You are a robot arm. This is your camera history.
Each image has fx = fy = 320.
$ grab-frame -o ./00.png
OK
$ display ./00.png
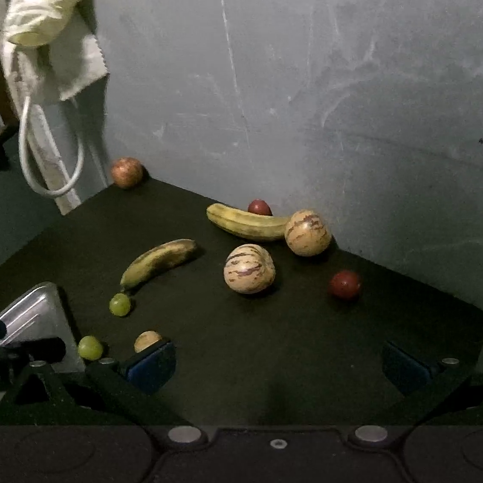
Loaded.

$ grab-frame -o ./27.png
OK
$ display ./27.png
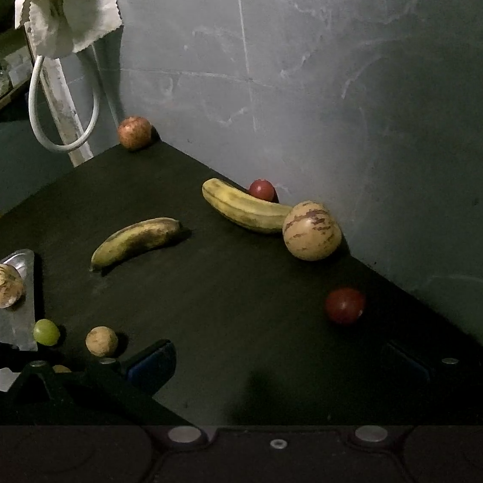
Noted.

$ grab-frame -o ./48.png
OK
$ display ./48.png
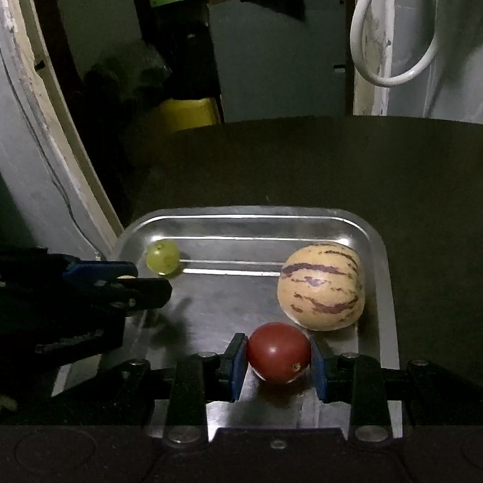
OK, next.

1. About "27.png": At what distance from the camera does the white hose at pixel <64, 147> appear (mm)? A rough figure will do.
578
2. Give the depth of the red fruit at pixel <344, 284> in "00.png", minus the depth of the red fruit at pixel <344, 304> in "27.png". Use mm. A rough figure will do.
67
